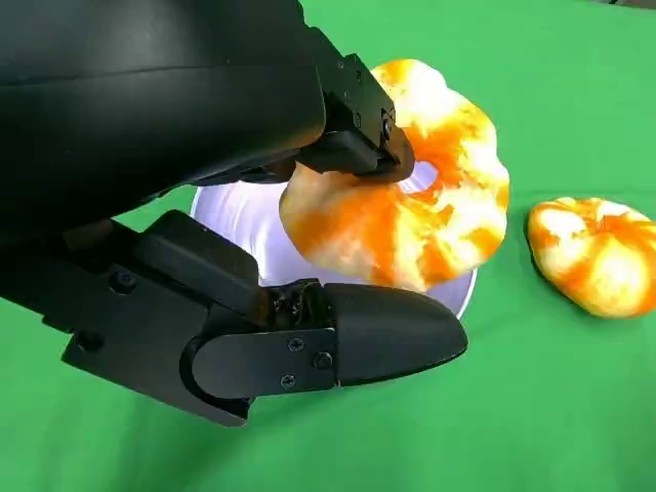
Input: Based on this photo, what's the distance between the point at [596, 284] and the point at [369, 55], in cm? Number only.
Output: 27.5
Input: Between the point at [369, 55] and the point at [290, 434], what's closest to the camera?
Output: point at [290, 434]
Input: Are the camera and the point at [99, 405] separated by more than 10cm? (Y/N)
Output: Y
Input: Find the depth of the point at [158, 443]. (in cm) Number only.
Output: 23.5
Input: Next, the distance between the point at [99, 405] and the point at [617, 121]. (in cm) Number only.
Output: 50.2
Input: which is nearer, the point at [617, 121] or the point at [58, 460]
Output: point at [58, 460]
